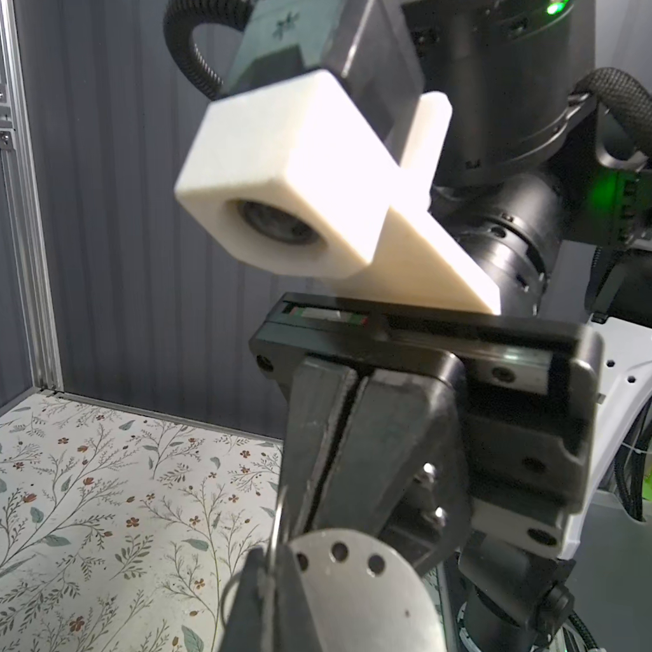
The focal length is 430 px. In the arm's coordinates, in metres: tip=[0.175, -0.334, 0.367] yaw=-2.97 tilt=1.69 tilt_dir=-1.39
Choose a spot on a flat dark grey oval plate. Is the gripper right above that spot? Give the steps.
Flat dark grey oval plate: pixel (357, 605)
Going straight down, the gripper lands at: (267, 567)
Offset right in the picture ≈ 0.020 m
Offset up in the picture ≈ -0.003 m
Picture right, in the arm's axes = (cos(yaw), sin(yaw)) = (cos(-2.97), sin(-2.97)) = (-0.985, -0.171)
Picture up, in the arm's axes = (-sin(yaw), cos(yaw)) = (0.171, -0.985)
Move = offset right · picture right + offset up · picture up = 0.020 · (-0.985, -0.171) + (-0.003) · (0.171, -0.985) = (-0.020, 0.000) m
Goal = tip + move = (0.175, -0.334) + (-0.020, 0.000) = (0.155, -0.334) m
Length of the move = √((-0.020)² + 0.000²) = 0.02000 m
Lined up (within 0.02 m)? 0.02000 ≥ 0.02, so no
